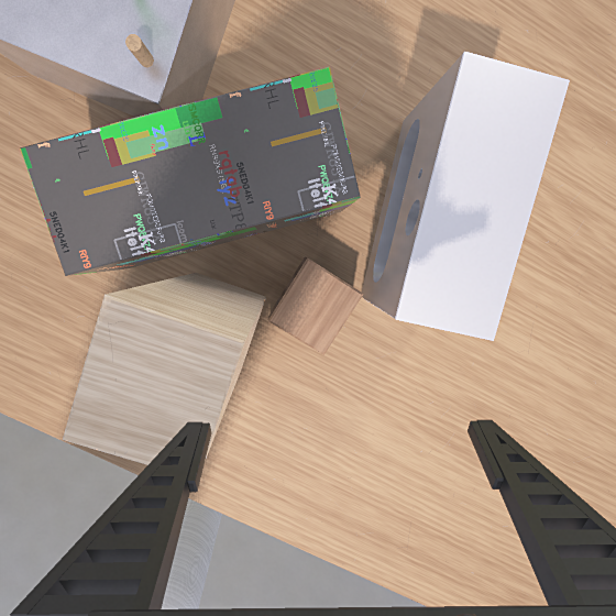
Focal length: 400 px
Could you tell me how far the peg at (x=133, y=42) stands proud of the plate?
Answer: Around 0.02 meters
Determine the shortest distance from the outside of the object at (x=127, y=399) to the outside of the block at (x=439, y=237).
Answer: Around 0.07 meters
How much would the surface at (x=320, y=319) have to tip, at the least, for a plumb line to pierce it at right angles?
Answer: Around 0°
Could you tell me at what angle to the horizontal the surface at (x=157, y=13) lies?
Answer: Around 0°
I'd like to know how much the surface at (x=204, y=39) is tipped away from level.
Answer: Around 90°
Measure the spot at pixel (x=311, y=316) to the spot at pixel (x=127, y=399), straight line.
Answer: Around 0.13 meters
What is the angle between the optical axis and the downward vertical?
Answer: Around 9°
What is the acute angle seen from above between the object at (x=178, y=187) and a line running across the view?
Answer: Around 15°
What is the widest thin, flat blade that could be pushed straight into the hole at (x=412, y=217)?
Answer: Around 0.02 meters
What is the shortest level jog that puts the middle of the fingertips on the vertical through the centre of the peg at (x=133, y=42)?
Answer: Around 0.17 meters
